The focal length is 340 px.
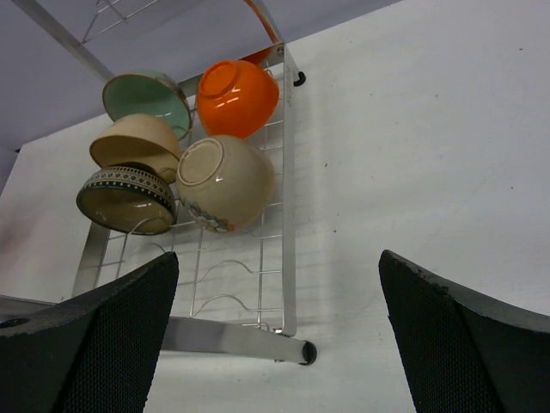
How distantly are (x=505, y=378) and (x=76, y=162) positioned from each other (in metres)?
0.757

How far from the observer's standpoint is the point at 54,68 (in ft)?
2.041

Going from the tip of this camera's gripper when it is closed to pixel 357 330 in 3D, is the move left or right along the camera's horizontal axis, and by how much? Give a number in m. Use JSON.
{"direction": "right", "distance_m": 0.075}

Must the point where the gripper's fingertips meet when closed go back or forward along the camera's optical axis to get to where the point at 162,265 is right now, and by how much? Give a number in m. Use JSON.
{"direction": "back", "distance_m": 0.020}

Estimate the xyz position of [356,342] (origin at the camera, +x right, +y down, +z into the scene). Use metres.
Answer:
(0.071, 0.125, 0.324)

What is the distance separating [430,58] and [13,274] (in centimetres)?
75.1

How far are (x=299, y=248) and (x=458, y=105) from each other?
0.804 ft

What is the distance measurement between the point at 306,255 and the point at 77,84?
1.930 feet

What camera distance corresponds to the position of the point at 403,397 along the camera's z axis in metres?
0.290

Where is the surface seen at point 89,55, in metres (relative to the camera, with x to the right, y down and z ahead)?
(-0.260, -0.211, 0.451)

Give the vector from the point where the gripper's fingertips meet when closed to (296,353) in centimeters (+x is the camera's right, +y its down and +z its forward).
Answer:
(1.4, 11.2, 16.0)

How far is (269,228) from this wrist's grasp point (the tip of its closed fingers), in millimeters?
263

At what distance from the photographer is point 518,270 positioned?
11.61 inches

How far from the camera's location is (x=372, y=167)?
395 mm

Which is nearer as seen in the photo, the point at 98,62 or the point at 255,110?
the point at 255,110

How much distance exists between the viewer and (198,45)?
0.561 m

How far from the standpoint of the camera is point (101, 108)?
71.2 centimetres

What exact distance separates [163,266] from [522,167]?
1.153 ft

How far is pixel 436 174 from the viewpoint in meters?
0.361

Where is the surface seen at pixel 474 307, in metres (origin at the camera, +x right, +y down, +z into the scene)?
(0.047, 0.023, 0.082)

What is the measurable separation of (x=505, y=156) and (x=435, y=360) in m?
0.321

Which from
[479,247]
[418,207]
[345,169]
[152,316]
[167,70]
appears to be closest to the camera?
[152,316]

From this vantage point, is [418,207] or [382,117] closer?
[418,207]

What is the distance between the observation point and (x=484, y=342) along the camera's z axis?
7.2 cm

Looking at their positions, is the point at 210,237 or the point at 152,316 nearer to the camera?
the point at 152,316

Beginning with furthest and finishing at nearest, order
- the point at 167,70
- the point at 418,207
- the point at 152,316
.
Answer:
1. the point at 167,70
2. the point at 418,207
3. the point at 152,316

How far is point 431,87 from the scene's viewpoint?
40.7 centimetres
